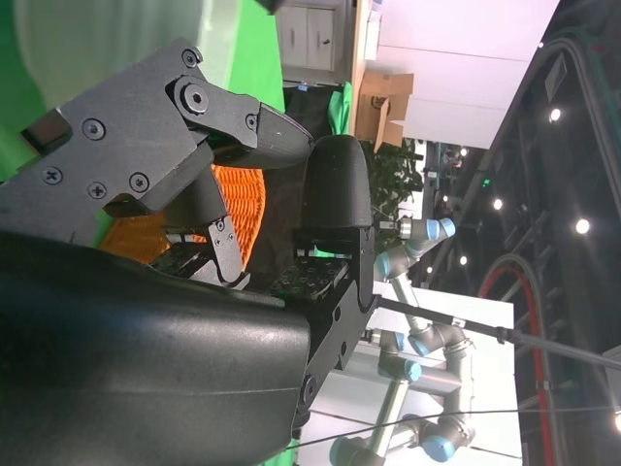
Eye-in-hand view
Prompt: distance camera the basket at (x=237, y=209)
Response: It's roughly 20.9 inches from the lens.

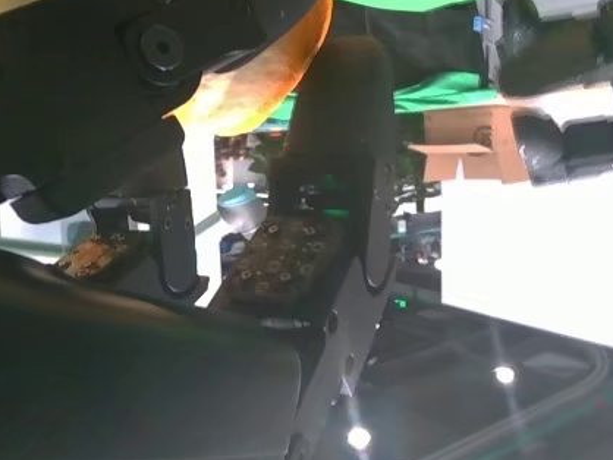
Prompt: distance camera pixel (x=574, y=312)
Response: It's roughly 93.9 inches from the lens.

